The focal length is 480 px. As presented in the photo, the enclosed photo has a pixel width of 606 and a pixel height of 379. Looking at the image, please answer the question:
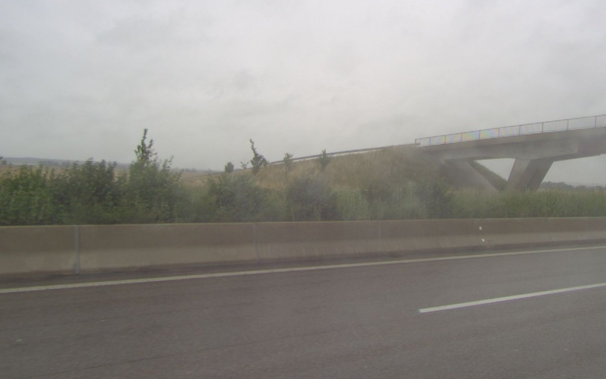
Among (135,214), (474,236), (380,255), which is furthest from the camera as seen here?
(474,236)

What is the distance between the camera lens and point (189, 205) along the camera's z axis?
395 inches

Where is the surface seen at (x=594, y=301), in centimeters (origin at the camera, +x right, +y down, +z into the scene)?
(462, 171, 754)

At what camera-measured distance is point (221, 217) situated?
1026 cm

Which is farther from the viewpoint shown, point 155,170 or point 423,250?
point 423,250

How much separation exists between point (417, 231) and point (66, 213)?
335 inches

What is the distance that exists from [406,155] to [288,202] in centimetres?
4777

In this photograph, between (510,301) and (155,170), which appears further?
(155,170)

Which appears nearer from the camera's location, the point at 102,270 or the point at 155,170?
the point at 102,270

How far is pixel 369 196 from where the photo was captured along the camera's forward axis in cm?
1278

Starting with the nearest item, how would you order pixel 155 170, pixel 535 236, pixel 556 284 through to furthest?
pixel 556 284 → pixel 155 170 → pixel 535 236

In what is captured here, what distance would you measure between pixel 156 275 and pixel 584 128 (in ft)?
148

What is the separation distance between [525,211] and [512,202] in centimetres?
88

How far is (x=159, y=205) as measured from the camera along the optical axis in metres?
9.70

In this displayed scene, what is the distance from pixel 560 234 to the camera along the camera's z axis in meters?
16.1

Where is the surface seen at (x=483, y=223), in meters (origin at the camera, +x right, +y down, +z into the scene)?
(5.37, 0.97, 14.18)

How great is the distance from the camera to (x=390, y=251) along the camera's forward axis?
1225 centimetres

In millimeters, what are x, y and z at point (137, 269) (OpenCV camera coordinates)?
(-3130, 1459, 9025)

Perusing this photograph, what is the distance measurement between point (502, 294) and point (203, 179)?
6827 millimetres

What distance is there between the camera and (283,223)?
425 inches

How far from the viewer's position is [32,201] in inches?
340

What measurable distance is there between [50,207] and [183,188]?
2.52 meters

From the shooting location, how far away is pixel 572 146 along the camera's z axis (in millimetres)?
45160
